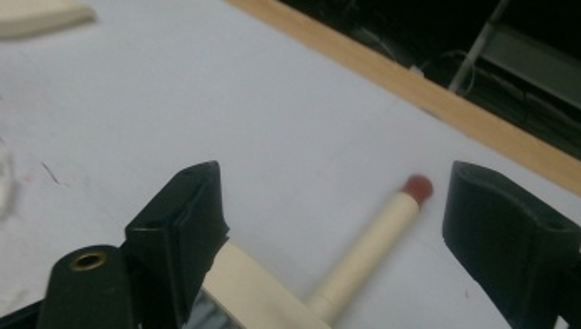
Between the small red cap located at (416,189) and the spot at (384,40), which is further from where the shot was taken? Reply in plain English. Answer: The spot at (384,40) sits farther back.
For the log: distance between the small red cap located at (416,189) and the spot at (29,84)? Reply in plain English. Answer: About 32.5 centimetres.
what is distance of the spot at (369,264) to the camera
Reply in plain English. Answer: About 23.8 centimetres.
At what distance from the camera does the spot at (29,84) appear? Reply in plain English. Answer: Depth: 30.7 centimetres.
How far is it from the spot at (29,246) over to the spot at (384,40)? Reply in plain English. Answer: Best guess: 178.1 centimetres.
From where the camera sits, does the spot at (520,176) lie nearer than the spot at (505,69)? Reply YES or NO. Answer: YES.
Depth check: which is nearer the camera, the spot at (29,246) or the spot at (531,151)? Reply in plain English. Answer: Looks like the spot at (29,246).
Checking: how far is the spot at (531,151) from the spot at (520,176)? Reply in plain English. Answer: Approximately 7.9 centimetres.
